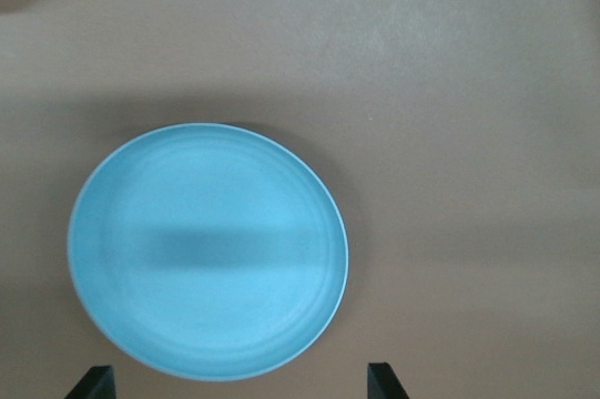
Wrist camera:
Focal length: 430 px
Prompt: What's the depth to the blue plate?
a) 17.9 cm b) 31.7 cm
Response: b

Prompt: Hey, how wide's the blue plate?
a) 9.7 cm b) 14.0 cm c) 29.2 cm d) 20.2 cm
Response: d

